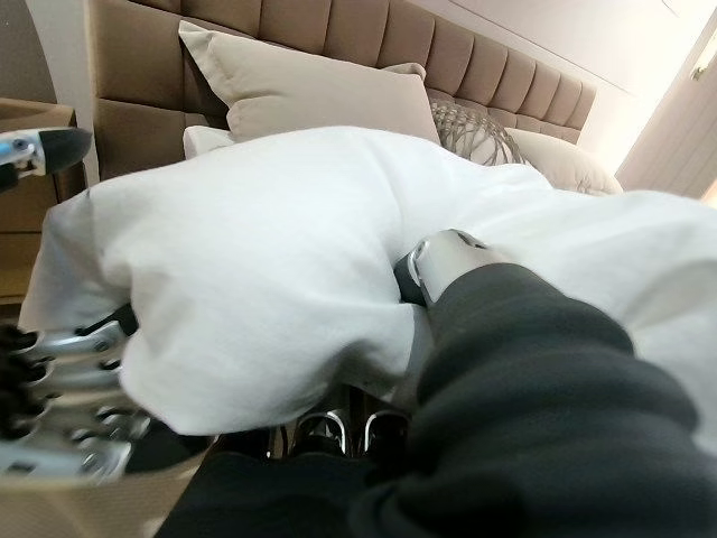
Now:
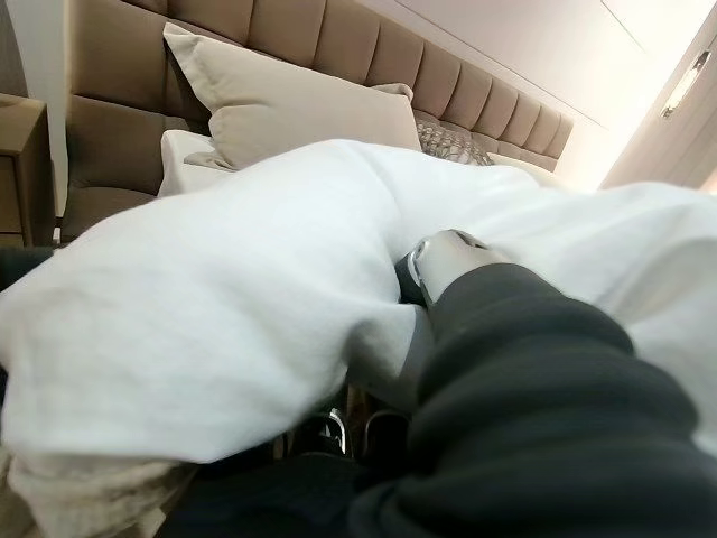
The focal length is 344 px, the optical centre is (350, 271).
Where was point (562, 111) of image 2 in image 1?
[584, 79]
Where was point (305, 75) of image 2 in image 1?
[316, 62]
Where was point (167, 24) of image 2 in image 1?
[181, 22]
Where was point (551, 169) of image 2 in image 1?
[574, 141]
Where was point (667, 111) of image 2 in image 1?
[696, 72]
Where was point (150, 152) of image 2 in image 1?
[174, 150]
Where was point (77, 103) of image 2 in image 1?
[103, 106]
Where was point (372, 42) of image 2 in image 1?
[382, 22]
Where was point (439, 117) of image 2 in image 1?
[453, 94]
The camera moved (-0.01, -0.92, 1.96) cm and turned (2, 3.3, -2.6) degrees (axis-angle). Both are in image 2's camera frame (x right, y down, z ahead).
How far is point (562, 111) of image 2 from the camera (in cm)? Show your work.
Match in image 1: (584, 79)
Lens distortion: small
With the camera's turn undone = (584, 79) rotated by (-2, -3.3, 2.6) degrees = (560, 111)
Parallax in x = 560 - 562 = -2 px, too small to triangulate
Depth ≈ 163.1 cm
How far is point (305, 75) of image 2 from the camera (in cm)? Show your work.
Match in image 1: (316, 62)
Lens distortion: small
With the camera's turn undone = (316, 62) rotated by (-2, -3.3, 2.6) degrees = (306, 75)
Parallax in x = 306 - 305 = 1 px, too small to triangulate
Depth ≈ 82.6 cm
